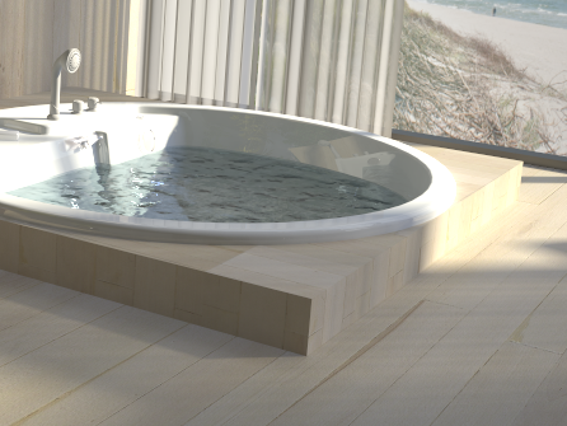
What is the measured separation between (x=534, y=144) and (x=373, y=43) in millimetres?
10334

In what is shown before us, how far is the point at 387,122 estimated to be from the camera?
4.44 meters

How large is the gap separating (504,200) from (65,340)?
176 cm

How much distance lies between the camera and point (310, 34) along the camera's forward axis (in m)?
4.47

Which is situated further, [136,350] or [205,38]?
[205,38]

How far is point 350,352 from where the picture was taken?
2.41 metres

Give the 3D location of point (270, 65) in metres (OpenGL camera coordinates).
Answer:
(-0.05, 0.60, -4.56)

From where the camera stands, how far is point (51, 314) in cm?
245

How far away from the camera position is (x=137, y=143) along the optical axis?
12.7 feet

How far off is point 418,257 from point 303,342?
2.19ft

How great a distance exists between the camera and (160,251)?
2542 mm

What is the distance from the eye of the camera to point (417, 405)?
7.21 ft

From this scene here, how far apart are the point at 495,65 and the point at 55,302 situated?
12186 millimetres

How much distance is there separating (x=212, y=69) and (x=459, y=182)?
5.32 feet

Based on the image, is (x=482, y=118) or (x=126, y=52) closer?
(x=126, y=52)

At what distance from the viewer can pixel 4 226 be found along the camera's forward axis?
2.66m

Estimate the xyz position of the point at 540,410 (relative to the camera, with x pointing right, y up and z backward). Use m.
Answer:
(0.48, -0.37, -2.23)

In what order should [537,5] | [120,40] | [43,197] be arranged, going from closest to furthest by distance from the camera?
1. [43,197]
2. [120,40]
3. [537,5]

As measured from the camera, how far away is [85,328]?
239cm

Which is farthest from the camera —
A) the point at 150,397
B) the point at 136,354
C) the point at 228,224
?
the point at 228,224

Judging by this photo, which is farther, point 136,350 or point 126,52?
point 126,52

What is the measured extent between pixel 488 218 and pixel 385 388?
1.36 meters

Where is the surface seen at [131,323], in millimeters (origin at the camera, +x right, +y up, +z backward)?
(-330, -240, -2445)
